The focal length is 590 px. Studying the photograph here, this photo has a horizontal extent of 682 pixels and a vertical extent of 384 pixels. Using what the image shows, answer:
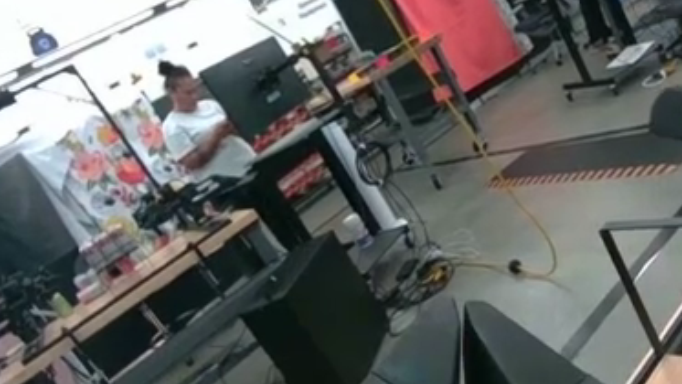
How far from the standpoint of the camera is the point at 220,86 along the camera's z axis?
10.650ft

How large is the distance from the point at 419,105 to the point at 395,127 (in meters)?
0.298

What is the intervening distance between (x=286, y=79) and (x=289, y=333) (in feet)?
5.528

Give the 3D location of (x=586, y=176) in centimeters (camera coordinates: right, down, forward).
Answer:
(139.0, -9.0, 323.4)

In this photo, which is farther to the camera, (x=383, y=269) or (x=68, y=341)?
(x=383, y=269)

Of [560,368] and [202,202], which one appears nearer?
[560,368]

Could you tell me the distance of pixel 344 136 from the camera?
377.2 cm

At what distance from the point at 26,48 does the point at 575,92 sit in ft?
13.308

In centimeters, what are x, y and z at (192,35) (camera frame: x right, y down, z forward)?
(-114.2, -122.1, 485.9)

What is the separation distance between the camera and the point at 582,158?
11.377 ft

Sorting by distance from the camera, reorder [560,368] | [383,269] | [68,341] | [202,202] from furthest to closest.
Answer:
[383,269]
[202,202]
[68,341]
[560,368]

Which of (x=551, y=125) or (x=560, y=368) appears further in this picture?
(x=551, y=125)

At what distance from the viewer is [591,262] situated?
2410 millimetres

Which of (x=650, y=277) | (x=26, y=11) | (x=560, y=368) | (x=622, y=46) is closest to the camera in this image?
(x=560, y=368)

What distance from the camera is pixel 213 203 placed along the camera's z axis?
3290mm

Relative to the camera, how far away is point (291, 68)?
142.10 inches

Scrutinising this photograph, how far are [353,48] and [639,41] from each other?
235.7 centimetres

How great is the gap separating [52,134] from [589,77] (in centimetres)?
383.9

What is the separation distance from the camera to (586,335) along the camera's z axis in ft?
6.610

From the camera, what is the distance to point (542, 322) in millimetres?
2230

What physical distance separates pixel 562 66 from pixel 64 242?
443.1 centimetres

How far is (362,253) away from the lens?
3.785 metres

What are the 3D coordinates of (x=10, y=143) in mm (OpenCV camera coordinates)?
(-1960, -284, 3773)
